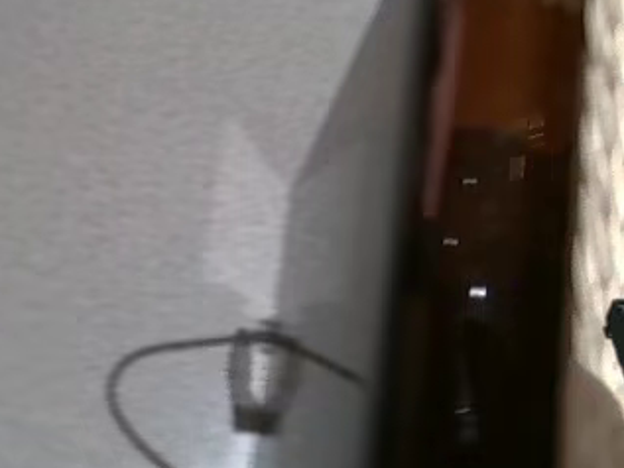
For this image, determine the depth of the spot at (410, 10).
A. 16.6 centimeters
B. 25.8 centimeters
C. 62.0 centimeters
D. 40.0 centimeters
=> B
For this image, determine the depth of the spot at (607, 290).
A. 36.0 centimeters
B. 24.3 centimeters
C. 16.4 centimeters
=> C
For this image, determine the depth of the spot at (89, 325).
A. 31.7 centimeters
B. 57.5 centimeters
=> B
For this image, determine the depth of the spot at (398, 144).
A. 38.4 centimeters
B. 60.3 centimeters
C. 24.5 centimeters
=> C
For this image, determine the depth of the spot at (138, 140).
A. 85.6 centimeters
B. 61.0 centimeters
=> B
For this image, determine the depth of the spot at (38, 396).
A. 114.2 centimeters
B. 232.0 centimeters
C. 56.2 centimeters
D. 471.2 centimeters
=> C
